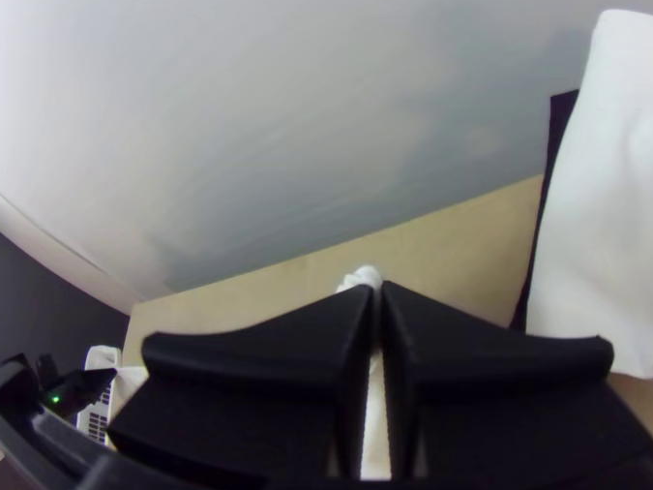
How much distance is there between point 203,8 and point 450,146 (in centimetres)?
35.5

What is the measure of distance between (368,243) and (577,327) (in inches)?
10.59

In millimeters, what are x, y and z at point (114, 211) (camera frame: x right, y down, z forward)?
(-489, -57, 646)

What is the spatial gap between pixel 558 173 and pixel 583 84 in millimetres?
59

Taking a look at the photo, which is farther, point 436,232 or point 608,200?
point 436,232

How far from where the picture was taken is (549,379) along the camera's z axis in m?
0.036

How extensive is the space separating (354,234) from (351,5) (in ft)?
1.301

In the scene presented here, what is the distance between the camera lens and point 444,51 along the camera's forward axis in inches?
11.61

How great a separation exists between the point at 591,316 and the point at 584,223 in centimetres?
4.3

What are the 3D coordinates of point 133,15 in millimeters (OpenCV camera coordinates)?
(-248, -257, 277)

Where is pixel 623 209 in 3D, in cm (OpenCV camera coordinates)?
(12.7, -1.1, 10.1)

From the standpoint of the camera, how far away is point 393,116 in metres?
0.379

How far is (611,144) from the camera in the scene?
106mm

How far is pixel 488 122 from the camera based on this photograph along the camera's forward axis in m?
0.361

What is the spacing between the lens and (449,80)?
32.5 centimetres

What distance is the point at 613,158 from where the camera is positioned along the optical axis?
4.15 inches

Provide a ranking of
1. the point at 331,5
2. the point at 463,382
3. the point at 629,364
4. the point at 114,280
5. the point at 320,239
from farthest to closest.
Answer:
the point at 114,280 > the point at 320,239 > the point at 331,5 > the point at 629,364 > the point at 463,382

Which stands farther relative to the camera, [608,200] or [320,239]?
[320,239]

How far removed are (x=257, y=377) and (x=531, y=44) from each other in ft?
1.289

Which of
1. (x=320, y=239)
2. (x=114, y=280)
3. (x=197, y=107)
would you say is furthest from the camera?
(x=114, y=280)

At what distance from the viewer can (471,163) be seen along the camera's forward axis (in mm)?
422

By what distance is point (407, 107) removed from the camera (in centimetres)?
36.6
